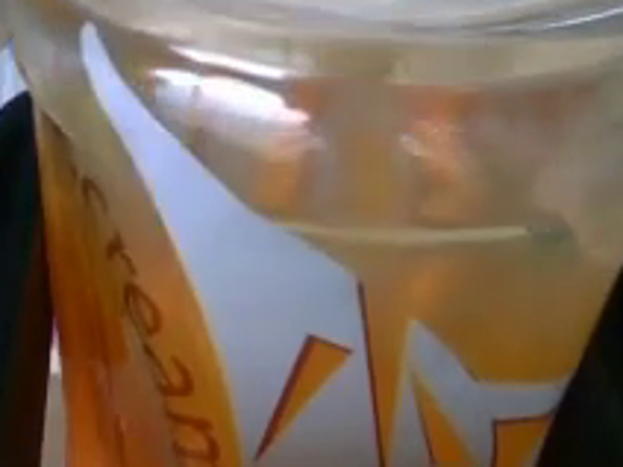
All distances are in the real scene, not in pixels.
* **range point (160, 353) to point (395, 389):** 2.0 centimetres
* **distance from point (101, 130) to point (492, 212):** 3.2 centimetres
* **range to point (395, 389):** 8.5 centimetres
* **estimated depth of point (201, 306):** 8.1 centimetres
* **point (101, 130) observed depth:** 7.8 centimetres
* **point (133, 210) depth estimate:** 7.9 centimetres
